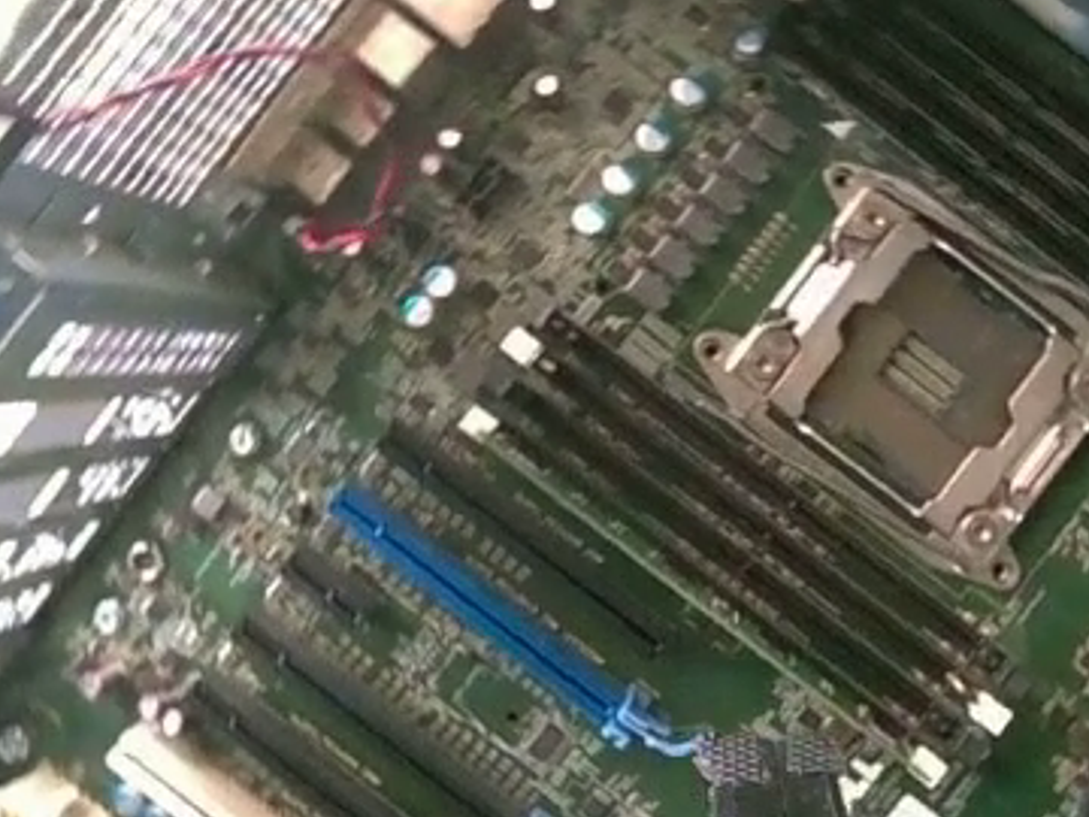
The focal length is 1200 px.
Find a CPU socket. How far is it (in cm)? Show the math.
Position in the image: (918, 364)
Opposite edges: (795, 272), (1064, 468)
Size in the image = sqrt((1064 - 795)^2 + (468 - 272)^2) = 333 px
Actual size: about 8.5 cm
Distance from the camera = focal length * actual size / size in the image = 1200 * 8.5 / 333 = 30.6 cm
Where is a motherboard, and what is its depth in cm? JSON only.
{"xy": [806, 367], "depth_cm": 30.3}
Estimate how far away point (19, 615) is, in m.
0.296
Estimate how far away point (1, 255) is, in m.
0.203
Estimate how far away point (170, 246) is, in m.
0.280
